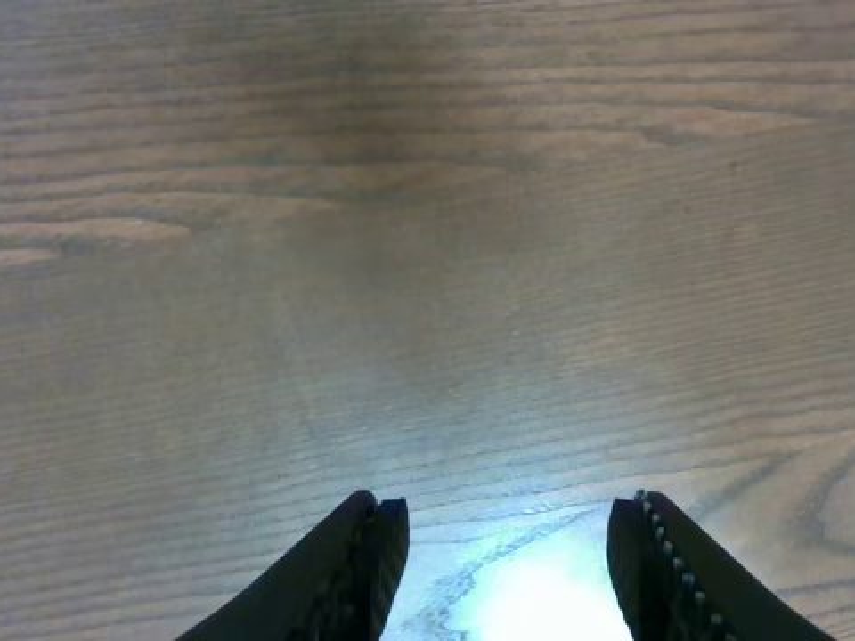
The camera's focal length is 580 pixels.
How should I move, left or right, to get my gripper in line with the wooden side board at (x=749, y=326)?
right

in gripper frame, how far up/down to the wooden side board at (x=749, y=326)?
0.071 m down

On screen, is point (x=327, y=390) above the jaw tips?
yes

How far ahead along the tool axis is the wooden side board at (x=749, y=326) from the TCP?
0.216 m

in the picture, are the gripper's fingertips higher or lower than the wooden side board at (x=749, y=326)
lower

